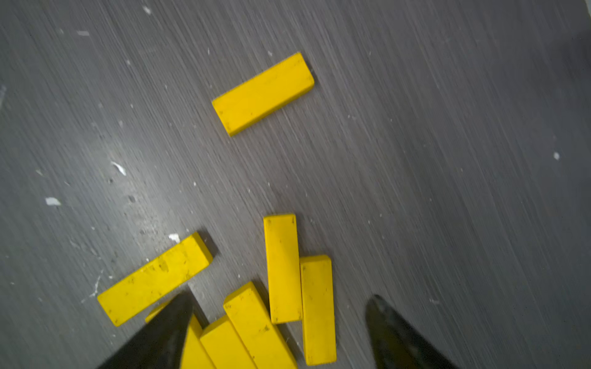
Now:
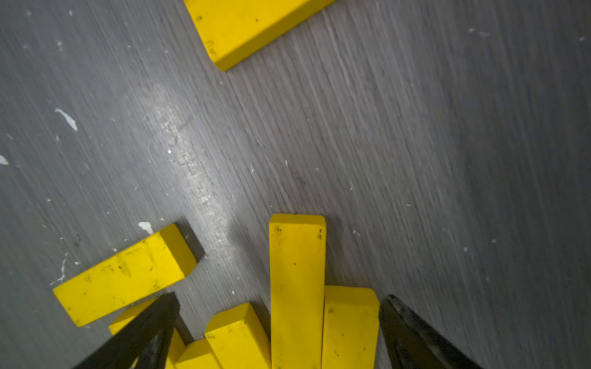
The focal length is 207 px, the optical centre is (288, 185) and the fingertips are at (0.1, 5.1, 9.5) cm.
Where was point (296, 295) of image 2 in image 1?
[283, 261]
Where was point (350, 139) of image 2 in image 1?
[302, 169]
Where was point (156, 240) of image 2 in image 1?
[189, 240]
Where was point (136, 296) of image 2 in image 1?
[171, 286]
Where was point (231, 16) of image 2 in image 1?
[238, 111]
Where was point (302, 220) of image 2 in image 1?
[282, 215]
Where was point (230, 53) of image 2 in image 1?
[238, 128]
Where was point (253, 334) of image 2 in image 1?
[257, 299]
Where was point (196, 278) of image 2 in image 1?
[212, 270]
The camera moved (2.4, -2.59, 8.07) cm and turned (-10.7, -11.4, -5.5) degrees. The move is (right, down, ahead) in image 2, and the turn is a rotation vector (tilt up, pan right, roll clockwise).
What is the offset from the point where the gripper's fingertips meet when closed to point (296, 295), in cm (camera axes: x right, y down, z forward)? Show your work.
Match in image 1: (283, 261)
Lens distortion: small
With the camera's turn undone = (283, 261) rotated by (10.7, 11.4, 5.5) degrees = (319, 221)
Disparity in y = 221 − 295 = -74 px
Pixels from centre = 221 − 185 = 36 px
Depth = (focal length × move down − pixels from centre × move ahead) ÷ disparity = (207 × (-2.59) − 36 × 8.07) ÷ (-74) = (-536.13 − 290.52) ÷ (-74) = -826.65 ÷ (-74) = 11.2 cm
Right of the camera ≈ 0.5 cm
Down from the camera ≈ 5.6 cm
From the fingertips = (right, down, depth) − fingertips = (0.5, 5.6, 11.2) − (0.1, 5.1, 9.5) = (0.4, 0.5, 1.7) cm
Between the fingers? maybe
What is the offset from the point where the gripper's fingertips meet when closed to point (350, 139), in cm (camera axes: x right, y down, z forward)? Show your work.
Match in image 1: (302, 169)
Lens distortion: small
With the camera's turn undone = (302, 169) rotated by (10.7, 11.4, 5.5) degrees = (349, 131)
Disparity in y = 131 − 139 = -8 px, too small to triangulate
Estimated depth ≈ 10.7 cm
Right of the camera ≈ 3.2 cm
Down from the camera ≈ -2.2 cm
From the fingertips = (right, down, depth) − fingertips = (3.2, -2.2, 10.7) − (0.1, 5.1, 9.5) = (3.1, -7.3, 1.2) cm
Between the fingers? no
